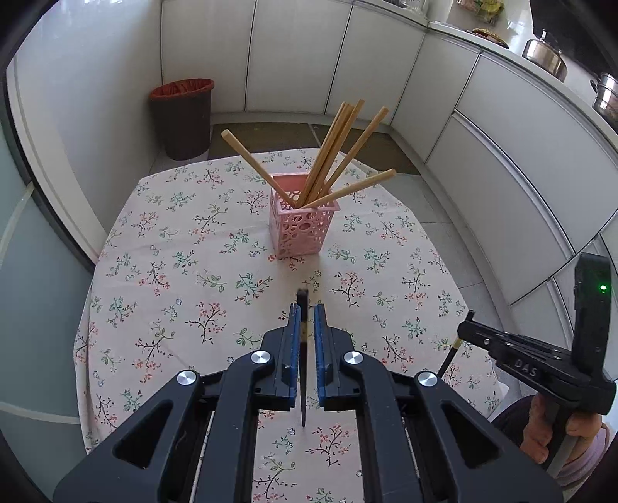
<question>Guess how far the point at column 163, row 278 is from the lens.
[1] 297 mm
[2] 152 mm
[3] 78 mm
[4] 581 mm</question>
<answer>1</answer>
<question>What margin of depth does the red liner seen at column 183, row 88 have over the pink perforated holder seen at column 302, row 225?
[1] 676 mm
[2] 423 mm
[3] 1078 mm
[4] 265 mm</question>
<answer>2</answer>
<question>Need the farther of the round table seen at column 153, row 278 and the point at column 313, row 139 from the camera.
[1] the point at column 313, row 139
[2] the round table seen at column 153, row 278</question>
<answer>1</answer>
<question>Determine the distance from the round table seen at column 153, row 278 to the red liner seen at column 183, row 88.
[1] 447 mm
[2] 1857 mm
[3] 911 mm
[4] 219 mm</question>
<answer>3</answer>
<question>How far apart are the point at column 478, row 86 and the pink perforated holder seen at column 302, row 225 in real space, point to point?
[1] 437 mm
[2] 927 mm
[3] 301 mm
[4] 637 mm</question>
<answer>2</answer>
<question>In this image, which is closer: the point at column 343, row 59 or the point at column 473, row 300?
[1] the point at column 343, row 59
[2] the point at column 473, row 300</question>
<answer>2</answer>
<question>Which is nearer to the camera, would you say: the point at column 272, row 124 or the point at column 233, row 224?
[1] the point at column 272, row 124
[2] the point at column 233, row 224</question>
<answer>2</answer>
